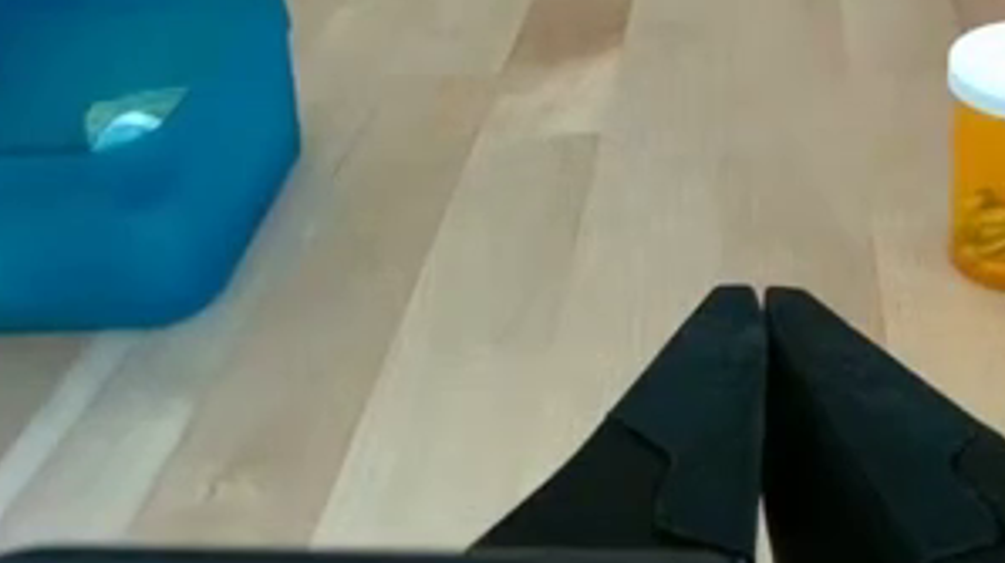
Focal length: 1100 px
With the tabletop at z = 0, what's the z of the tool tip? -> The fingertips are 13.5 cm off the tabletop.
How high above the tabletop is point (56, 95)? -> Relative to the tabletop, the height of point (56, 95) is 2.2 cm.
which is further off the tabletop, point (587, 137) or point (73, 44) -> Of point (587, 137) and point (73, 44), point (73, 44) is higher.
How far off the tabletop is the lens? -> The lens's height over the tabletop is 21.0 cm.
